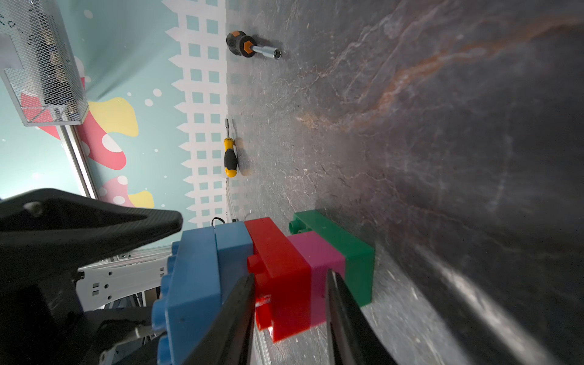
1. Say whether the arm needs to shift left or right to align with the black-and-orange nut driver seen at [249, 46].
left
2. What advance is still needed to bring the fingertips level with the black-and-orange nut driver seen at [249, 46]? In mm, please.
262
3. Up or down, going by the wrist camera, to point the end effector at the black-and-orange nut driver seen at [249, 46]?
up
